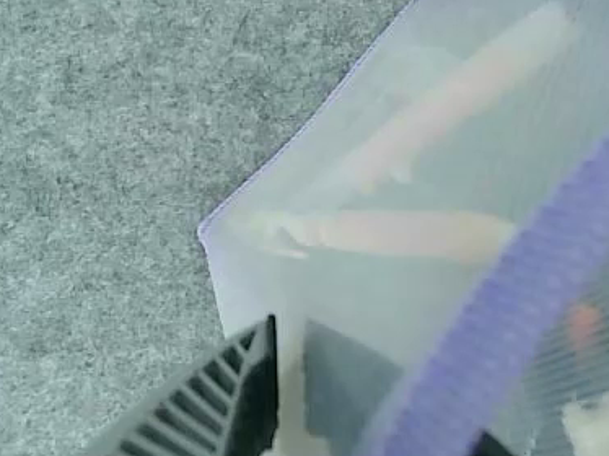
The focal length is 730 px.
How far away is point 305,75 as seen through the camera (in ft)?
0.888

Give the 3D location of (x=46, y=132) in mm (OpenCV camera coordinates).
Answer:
(-96, -36, 280)

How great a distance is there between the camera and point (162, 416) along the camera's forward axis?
107 mm

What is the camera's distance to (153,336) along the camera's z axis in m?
0.273

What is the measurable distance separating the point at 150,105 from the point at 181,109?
1.2 cm

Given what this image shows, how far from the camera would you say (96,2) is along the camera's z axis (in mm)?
280

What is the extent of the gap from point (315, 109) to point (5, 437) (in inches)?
6.52

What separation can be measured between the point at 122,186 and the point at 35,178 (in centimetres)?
3.3

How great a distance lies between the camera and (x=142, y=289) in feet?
0.900

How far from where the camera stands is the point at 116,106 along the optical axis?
27.8 centimetres

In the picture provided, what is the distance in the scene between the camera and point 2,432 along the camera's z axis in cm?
27.8

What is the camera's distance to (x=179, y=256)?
0.273m

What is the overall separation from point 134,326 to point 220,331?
0.032 meters

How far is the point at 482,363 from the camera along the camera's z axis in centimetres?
8.5

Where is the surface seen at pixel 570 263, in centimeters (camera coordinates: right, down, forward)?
(3.1, 0.4, 8.4)

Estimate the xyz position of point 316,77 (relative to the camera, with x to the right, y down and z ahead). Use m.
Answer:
(0.005, -0.055, 0.270)
